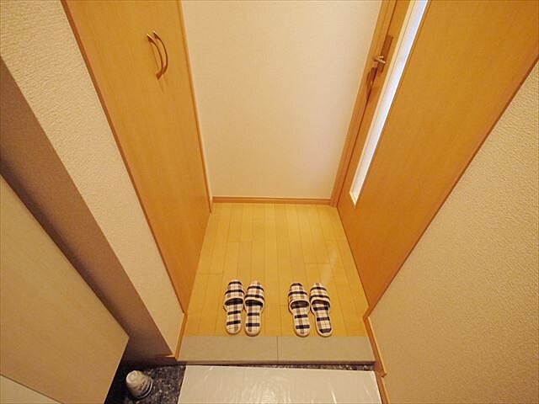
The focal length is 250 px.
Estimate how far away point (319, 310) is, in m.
1.179
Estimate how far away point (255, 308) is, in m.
1.173
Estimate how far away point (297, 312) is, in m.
1.175
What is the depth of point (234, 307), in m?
1.175
